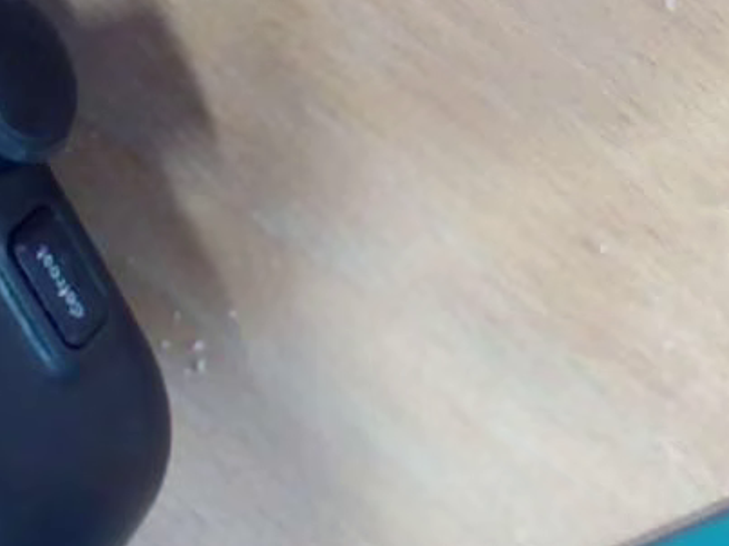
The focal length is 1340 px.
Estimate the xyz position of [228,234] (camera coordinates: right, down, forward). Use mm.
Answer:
(-34, -10, 336)

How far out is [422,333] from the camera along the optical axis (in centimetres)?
33.1

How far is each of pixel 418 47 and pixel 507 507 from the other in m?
0.128

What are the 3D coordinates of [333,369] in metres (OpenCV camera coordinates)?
(-0.008, 0.025, 0.347)

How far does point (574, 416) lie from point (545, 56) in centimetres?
9.4

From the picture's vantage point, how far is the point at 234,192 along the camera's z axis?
32.8 cm

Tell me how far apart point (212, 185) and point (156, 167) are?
0.050 ft

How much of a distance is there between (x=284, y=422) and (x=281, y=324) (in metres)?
0.032

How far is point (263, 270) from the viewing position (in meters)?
0.338

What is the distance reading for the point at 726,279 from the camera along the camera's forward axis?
295 millimetres

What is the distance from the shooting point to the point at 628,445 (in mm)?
327

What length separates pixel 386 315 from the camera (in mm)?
332

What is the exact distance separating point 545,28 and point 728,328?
7.9cm

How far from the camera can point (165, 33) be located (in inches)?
12.25

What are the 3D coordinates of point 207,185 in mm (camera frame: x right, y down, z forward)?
(-39, -22, 329)

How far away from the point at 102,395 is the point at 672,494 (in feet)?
0.458

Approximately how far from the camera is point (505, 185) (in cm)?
30.1

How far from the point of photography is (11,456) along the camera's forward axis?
0.273m
